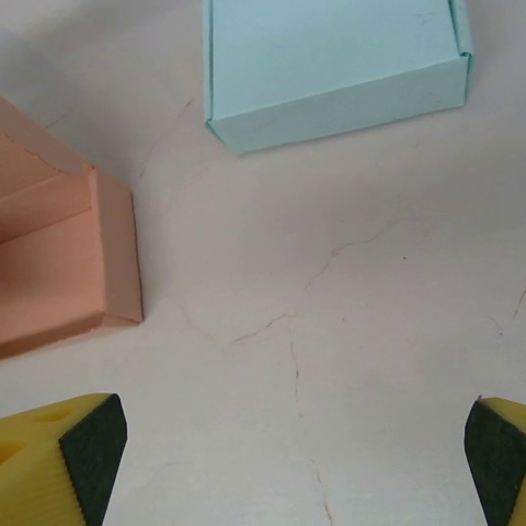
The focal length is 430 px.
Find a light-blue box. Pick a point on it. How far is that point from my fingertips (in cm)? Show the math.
Where the fingertips would meet: at (295, 416), depth ≈ 9.4 cm
Light-blue box: at (299, 70), depth ≈ 24.5 cm
Ahead = object depth - fingertip depth = 24.5 - 9.4 = 15.1 cm
Right of the fingertips ≈ 0.5 cm
Down from the fingertips ≈ -14.4 cm
Straight-line distance = √(ahead² + right² + down²) = √(15.1² + 0.5² + (-14.4)²) = 20.9 cm
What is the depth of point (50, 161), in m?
0.261
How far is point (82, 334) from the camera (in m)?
0.310
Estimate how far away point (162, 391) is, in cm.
27.9
